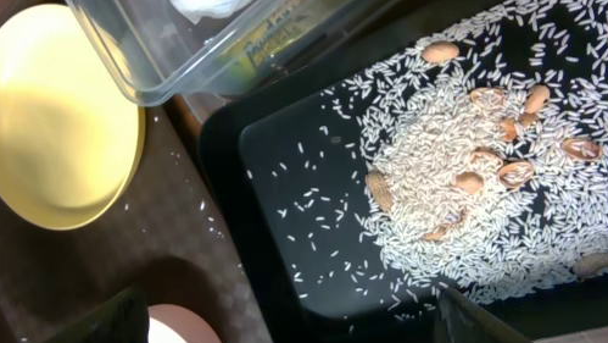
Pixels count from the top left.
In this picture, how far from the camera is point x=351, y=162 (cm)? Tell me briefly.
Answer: Point x=351, y=162 is at a depth of 26.8 cm.
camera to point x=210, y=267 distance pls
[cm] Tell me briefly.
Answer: Point x=210, y=267 is at a depth of 30.7 cm.
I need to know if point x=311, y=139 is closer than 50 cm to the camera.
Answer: Yes
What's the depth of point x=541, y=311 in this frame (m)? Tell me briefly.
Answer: Relative to the camera, point x=541, y=311 sits at a depth of 0.234 m.
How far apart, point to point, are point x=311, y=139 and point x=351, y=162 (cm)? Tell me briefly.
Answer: The estimated distance from point x=351, y=162 to point x=311, y=139 is 3.2 cm.
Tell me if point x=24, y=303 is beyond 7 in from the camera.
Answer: Yes
